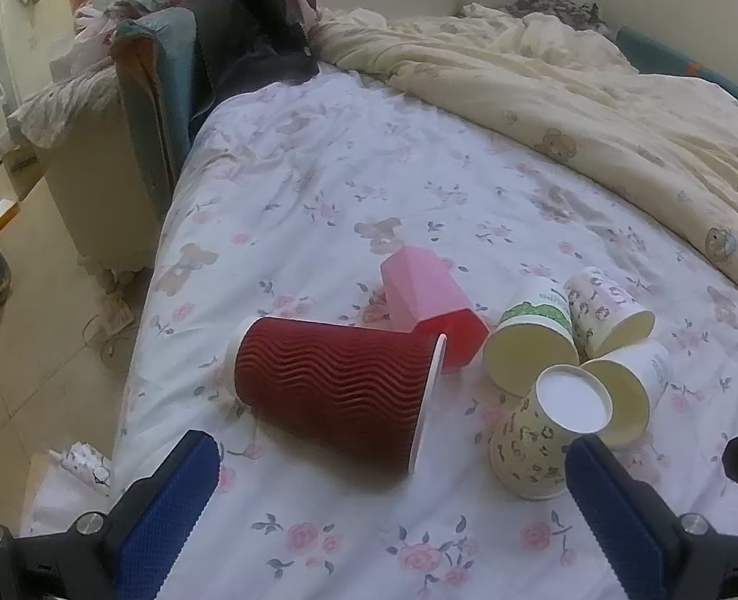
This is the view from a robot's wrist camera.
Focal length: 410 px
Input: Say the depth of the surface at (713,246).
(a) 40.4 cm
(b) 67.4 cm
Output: a
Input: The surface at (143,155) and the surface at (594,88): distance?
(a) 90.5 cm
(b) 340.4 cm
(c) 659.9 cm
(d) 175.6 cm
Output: a
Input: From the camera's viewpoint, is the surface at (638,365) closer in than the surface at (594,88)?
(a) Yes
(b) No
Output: a
